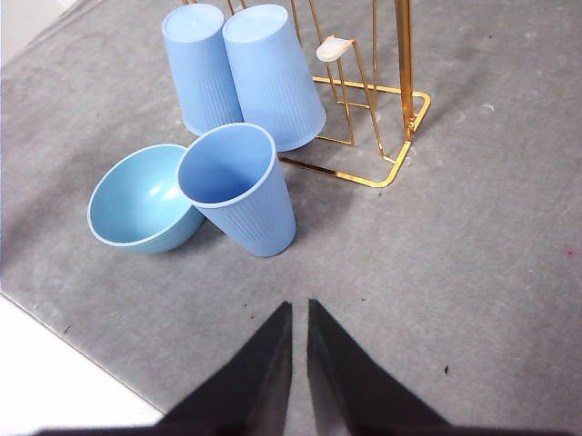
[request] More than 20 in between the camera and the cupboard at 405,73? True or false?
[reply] false
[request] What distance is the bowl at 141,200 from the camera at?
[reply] 17.4 in
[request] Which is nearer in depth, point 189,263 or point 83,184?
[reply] point 189,263
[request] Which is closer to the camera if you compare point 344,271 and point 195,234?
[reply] point 344,271
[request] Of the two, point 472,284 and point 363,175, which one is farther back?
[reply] point 363,175
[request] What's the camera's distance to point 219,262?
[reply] 15.7 in
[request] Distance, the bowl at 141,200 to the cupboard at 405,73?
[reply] 11.6 in
